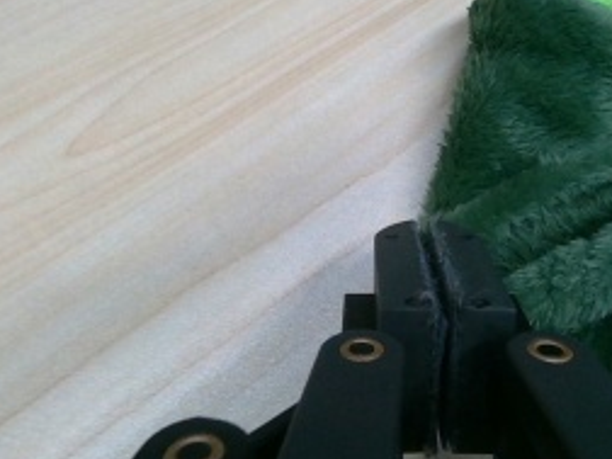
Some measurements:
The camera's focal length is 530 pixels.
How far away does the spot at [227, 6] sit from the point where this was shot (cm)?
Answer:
16.8 centimetres.
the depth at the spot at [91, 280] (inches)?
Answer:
4.9 inches.
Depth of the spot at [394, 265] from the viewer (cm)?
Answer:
8.6 centimetres.
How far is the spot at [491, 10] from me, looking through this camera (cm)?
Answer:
11.3 centimetres.
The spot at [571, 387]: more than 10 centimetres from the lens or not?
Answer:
No.
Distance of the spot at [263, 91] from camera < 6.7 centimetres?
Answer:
No.
